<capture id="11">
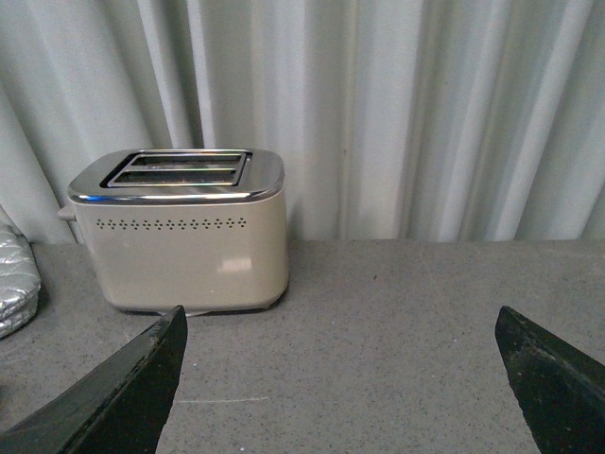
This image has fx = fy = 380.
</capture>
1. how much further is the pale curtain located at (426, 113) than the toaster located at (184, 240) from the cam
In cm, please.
16.8 centimeters
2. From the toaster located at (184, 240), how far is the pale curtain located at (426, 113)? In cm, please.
42.4 centimeters
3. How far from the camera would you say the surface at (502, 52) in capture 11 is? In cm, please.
52.0 centimeters
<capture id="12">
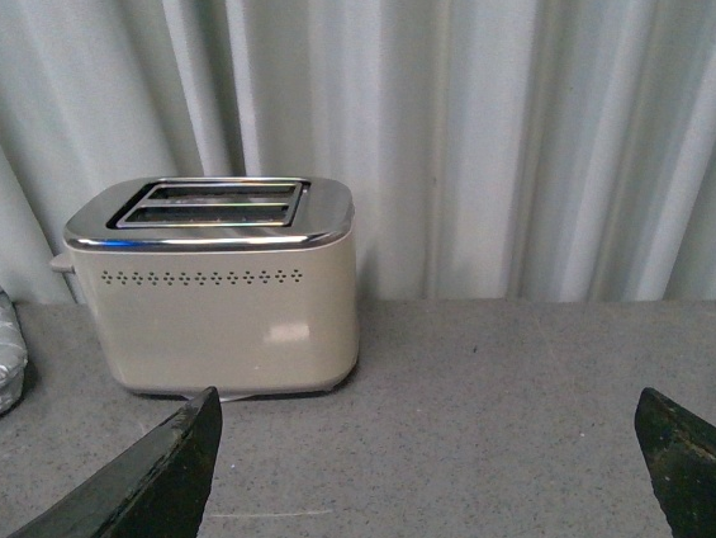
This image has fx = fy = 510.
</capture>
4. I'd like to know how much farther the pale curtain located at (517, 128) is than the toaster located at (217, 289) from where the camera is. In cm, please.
11.9 centimeters
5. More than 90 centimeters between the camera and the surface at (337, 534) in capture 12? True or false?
false
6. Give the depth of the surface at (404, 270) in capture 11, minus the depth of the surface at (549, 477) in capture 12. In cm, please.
18.3 centimeters
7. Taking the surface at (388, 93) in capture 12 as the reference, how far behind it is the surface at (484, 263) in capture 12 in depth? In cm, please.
9.9 centimeters
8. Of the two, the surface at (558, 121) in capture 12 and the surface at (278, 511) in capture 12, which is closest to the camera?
the surface at (278, 511) in capture 12
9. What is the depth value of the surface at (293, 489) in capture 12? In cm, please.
41.0 centimeters
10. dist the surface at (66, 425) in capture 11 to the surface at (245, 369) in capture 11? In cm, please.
39.2 centimeters
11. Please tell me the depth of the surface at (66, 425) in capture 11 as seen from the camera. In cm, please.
6.0 centimeters
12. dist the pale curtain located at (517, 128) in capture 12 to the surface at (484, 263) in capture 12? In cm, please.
17.9 centimeters
